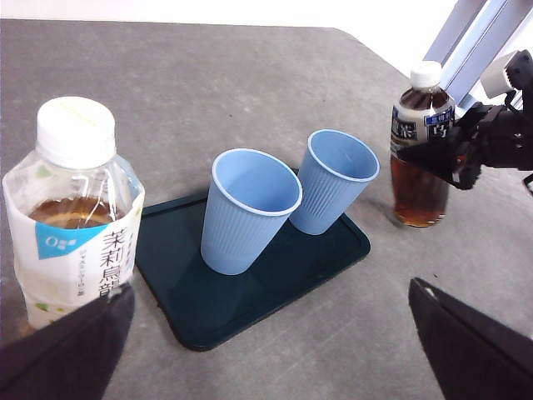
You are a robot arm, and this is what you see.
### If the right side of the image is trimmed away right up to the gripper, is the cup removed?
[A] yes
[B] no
[A]

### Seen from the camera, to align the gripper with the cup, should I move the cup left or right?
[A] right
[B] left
[B]

